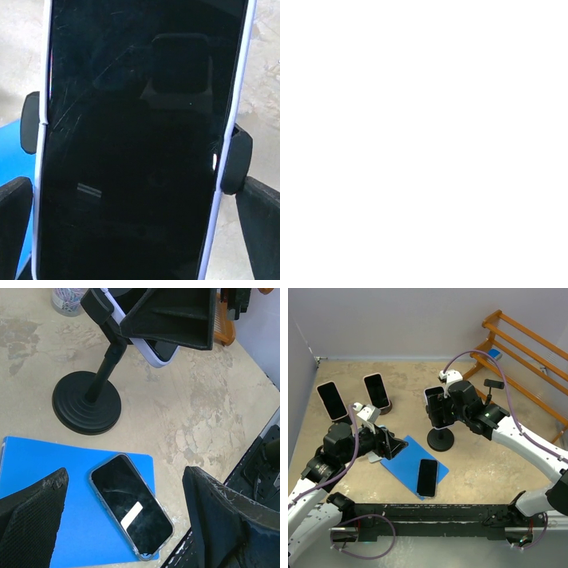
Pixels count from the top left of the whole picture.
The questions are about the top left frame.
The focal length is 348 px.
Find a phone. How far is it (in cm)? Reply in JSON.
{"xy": [144, 110], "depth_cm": 13.2}
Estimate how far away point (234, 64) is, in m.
0.124
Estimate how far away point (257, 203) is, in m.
0.125
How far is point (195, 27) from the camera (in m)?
0.123
